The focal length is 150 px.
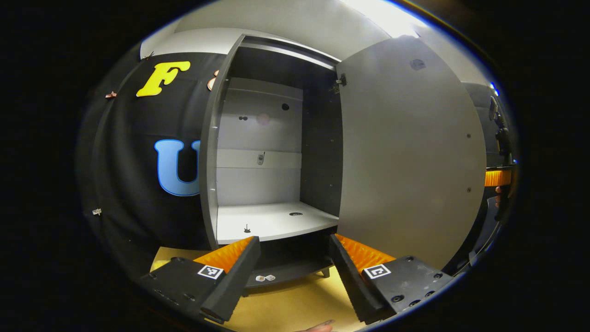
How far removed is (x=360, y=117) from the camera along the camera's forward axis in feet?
1.112

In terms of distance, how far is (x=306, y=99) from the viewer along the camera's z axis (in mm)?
616

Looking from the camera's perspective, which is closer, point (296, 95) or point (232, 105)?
point (232, 105)

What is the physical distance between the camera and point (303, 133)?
2.116 ft

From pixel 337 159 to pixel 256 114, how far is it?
388mm

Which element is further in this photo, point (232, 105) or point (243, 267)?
point (232, 105)

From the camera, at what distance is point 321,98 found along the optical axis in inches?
20.08

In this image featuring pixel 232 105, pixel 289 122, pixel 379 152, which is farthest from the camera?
pixel 289 122

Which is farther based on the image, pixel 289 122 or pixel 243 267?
pixel 289 122

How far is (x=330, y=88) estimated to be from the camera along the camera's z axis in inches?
17.80

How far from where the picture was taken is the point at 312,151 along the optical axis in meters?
0.582

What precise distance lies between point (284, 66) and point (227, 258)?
23.78 inches

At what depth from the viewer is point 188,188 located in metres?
0.577

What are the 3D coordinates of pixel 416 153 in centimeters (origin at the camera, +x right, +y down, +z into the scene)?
(24.0, -3.3, 21.3)

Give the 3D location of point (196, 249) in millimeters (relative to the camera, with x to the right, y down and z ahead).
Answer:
(-542, 516, 568)

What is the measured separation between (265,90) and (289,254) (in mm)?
812

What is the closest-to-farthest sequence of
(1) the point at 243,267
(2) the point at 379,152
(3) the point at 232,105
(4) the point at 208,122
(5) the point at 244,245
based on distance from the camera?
(1) the point at 243,267 < (5) the point at 244,245 < (4) the point at 208,122 < (2) the point at 379,152 < (3) the point at 232,105

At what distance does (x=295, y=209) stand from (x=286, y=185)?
13.6 centimetres

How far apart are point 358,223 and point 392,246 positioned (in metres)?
0.126

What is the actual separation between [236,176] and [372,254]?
0.535 metres

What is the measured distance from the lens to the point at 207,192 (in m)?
0.236

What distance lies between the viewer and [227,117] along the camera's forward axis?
512mm

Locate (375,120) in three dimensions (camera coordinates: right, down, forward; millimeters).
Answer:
(196, -131, 296)
